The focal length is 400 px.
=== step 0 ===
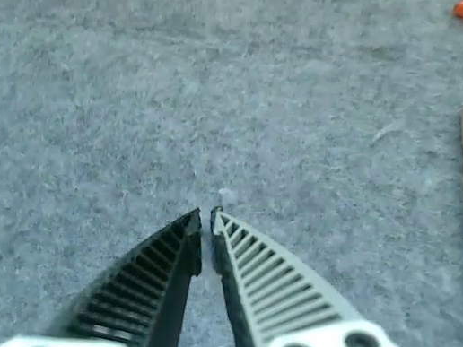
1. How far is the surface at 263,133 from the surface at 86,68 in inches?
Approx. 4.4 in.
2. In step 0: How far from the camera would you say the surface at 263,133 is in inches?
Approx. 8.3 in.
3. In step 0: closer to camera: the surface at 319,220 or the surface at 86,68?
The surface at 319,220.
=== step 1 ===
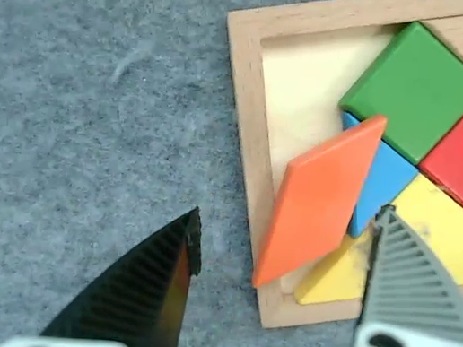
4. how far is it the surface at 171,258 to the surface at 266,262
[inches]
Approx. 1.9 in.
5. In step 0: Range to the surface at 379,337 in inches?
Approx. 3.0 in.
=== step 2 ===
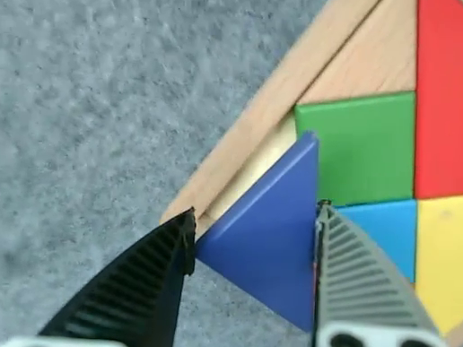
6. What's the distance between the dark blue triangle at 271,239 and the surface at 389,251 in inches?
Approx. 1.8 in.
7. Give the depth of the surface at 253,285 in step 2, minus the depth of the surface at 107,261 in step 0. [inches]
-2.8 in.
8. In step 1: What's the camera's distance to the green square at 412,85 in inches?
Approx. 5.4 in.
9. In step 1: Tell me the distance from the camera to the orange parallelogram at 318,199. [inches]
Approx. 5.5 in.
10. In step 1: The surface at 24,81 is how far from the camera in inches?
Approx. 5.5 in.
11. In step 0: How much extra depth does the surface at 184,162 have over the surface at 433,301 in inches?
Approx. 1.2 in.
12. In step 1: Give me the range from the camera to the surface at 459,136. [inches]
Approx. 5.6 in.
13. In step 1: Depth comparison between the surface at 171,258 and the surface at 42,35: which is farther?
The surface at 42,35.
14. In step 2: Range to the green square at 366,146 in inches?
Approx. 5.0 in.
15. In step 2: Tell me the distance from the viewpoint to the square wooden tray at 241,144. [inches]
Approx. 5.1 in.
